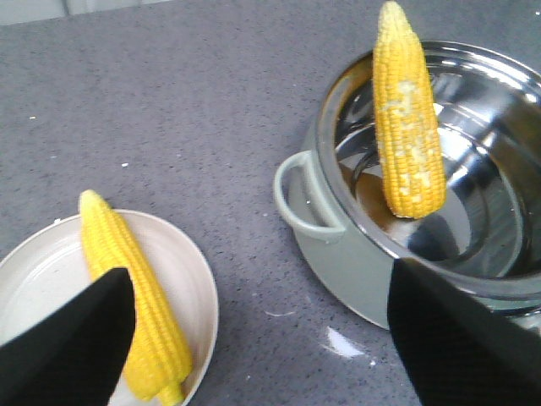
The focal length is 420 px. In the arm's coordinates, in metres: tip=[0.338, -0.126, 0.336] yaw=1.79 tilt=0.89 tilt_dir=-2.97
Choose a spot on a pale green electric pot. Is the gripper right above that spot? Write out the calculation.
Pale green electric pot: pixel (479, 241)
Where the gripper would land: (232, 376)
Gap right in the image ≈ 0.218 m
Gap up in the image ≈ 0.111 m
Image right, in the arm's axes = (cos(yaw), sin(yaw)) = (cos(1.79), sin(1.79)) = (-0.217, 0.976)
Image up, in the arm's axes = (-sin(yaw), cos(yaw)) = (-0.976, -0.217)
Move = gap right * image right + gap up * image up = 0.218 * (-0.217, 0.976) + 0.111 * (-0.976, -0.217) = (-0.156, 0.189) m
New position = tip + move = (0.338, -0.126) + (-0.156, 0.189) = (0.182, 0.063) m
Length of the move = sqrt((-0.156)^2 + 0.189^2) = 0.245 m
Lined up (within 0.02 m)? 0.245 >= 0.02, so no
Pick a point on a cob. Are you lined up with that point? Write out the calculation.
Cob: pixel (407, 120)
Where the gripper would land: (232, 376)
Gap right in the image ≈ 0.127 m
Gap up in the image ≈ 0.177 m
Image right, in the arm's axes = (cos(yaw), sin(yaw)) = (cos(1.79), sin(1.79)) = (-0.217, 0.976)
Image up, in the arm's axes = (-sin(yaw), cos(yaw)) = (-0.976, -0.217)
Move = gap right * image right + gap up * image up = 0.127 * (-0.217, 0.976) + 0.177 * (-0.976, -0.217) = (-0.200, 0.086) m
New position = tip + move = (0.338, -0.126) + (-0.200, 0.086) = (0.138, -0.040) m
Length of the move = sqrt((-0.200)^2 + 0.086^2) = 0.218 m
Lined up (within 0.02 m)? 0.218 >= 0.02, so no
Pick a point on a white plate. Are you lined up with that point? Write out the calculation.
White plate: pixel (44, 272)
Where the gripper would land: (232, 376)
Gap right in the image ≈ -0.167 m
Gap up in the image ≈ 0.081 m
Image right, in the arm's axes = (cos(yaw), sin(yaw)) = (cos(1.79), sin(1.79)) = (-0.217, 0.976)
Image up, in the arm's axes = (-sin(yaw), cos(yaw)) = (-0.976, -0.217)
Move = gap right * image right + gap up * image up = -0.167 * (-0.217, 0.976) + 0.081 * (-0.976, -0.217) = (-0.043, -0.181) m
New position = tip + move = (0.338, -0.126) + (-0.043, -0.181) = (0.295, -0.307) m
Length of the move = sqrt((-0.043)^2 + (-0.181)^2) = 0.186 m
Lined up (within 0.02 m)? 0.186 >= 0.02, so no
